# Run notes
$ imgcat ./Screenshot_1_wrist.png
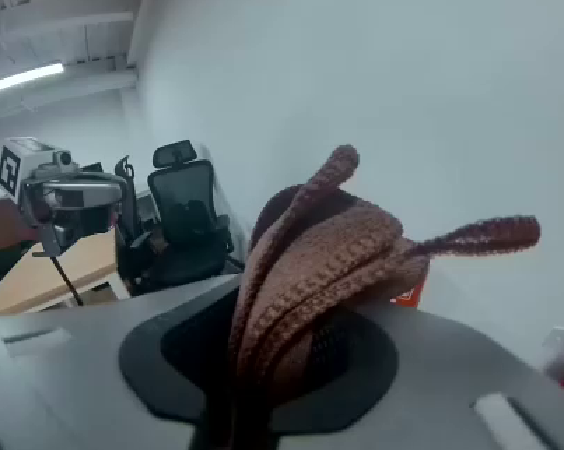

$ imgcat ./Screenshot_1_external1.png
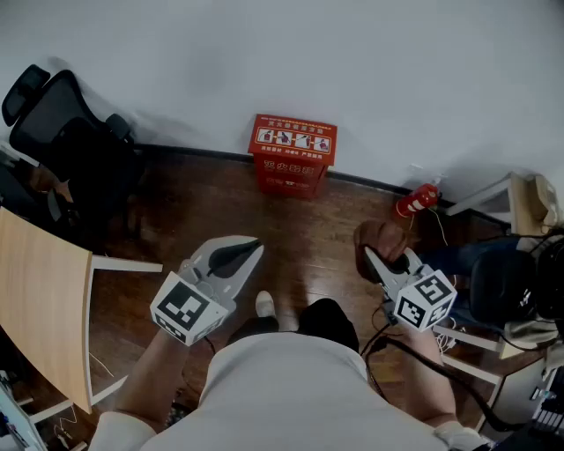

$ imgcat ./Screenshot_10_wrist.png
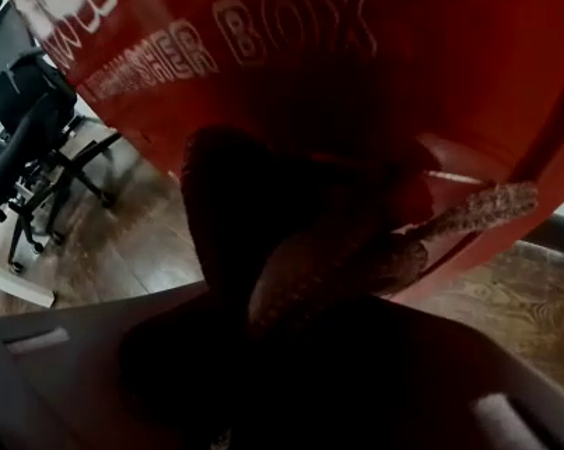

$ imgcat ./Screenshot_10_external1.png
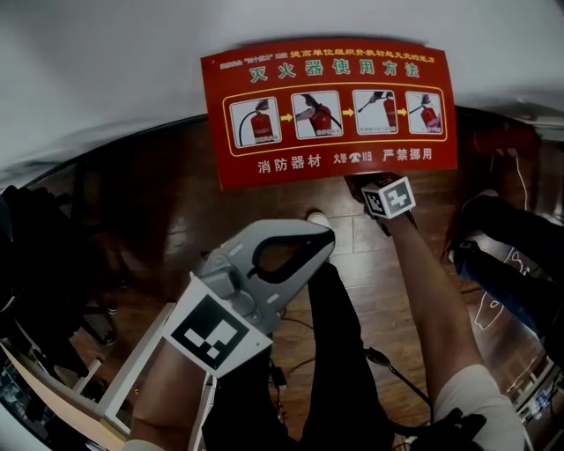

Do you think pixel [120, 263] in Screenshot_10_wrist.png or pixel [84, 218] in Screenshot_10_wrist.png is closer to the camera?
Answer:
Looks like pixel [120, 263] in Screenshot_10_wrist.png.
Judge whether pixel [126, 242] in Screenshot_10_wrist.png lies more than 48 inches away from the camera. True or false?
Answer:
false
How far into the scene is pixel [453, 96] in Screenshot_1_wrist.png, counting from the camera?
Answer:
It's about 14.3 inches away.
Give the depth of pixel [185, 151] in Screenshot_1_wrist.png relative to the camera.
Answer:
It's 49.7 inches away.
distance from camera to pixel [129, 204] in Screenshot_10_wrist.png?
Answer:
Its depth is about 23.9 inches.
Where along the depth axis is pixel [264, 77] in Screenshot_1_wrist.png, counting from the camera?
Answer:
27.6 inches from the camera.
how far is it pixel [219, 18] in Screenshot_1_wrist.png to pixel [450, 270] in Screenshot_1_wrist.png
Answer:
Looks like 54.2 inches.
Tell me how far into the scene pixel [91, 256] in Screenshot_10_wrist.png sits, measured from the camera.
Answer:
The camera is 22.0 inches from pixel [91, 256] in Screenshot_10_wrist.png.
